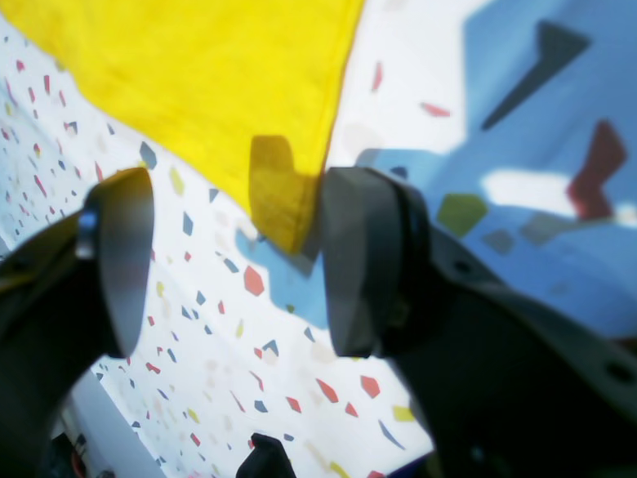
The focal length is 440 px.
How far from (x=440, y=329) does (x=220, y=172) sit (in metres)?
0.118

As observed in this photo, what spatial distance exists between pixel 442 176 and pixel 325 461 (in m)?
0.147

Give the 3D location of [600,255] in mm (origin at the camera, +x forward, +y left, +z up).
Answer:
(107, -60, -3)

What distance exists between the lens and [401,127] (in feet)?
0.403

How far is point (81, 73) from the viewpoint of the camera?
0.212 metres

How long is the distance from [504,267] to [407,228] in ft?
0.155

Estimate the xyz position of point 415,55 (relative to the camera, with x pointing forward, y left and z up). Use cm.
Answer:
(11.4, -2.3, 4.5)

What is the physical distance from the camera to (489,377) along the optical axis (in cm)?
7.5

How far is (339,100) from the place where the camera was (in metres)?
0.131

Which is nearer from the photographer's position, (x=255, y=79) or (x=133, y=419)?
(x=255, y=79)

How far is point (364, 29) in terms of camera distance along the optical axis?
0.389 ft

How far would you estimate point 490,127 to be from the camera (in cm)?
11.0

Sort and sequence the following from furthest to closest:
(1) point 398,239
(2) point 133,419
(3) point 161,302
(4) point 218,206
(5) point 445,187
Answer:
1. (2) point 133,419
2. (3) point 161,302
3. (4) point 218,206
4. (5) point 445,187
5. (1) point 398,239

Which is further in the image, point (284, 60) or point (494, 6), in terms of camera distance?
point (284, 60)

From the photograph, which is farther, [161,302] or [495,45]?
[161,302]

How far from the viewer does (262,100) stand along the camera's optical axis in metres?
0.148

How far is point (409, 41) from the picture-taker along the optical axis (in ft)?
0.372

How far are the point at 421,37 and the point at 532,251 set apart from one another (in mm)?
58

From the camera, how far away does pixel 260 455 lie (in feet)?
0.746

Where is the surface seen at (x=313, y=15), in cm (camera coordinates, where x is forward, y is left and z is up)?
(12.6, 0.2, 6.3)

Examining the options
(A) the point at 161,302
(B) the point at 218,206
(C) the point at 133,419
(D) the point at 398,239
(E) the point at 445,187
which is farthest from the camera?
(C) the point at 133,419

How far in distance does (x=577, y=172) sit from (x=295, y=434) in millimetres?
167

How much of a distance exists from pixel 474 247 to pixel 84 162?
0.748 feet
